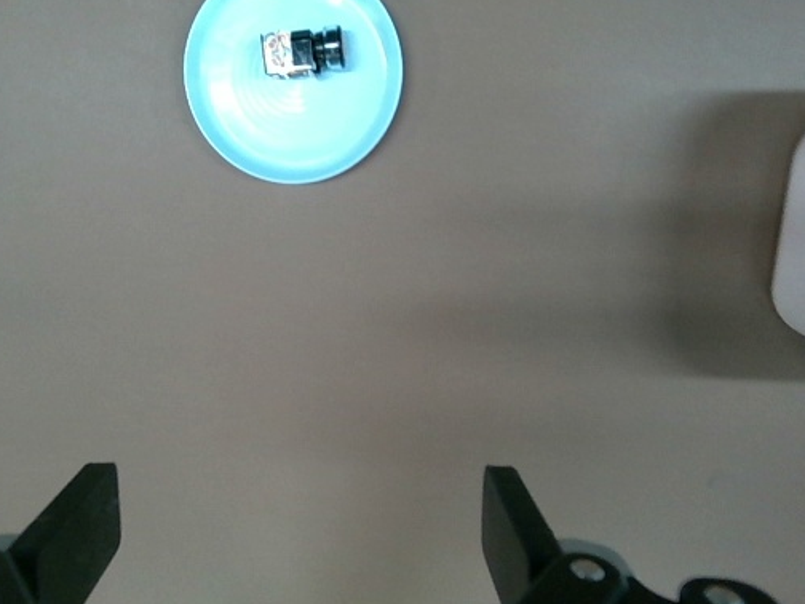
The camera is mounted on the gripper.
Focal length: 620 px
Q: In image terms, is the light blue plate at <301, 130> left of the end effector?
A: Yes.
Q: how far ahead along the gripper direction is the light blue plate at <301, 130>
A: 39.1cm.
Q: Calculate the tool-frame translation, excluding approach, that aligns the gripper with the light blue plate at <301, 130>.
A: Left by 2.5cm, up by 14.7cm.
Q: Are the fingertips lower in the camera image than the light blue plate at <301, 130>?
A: Yes.
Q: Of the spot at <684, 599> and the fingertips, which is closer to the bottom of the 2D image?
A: The spot at <684, 599>.
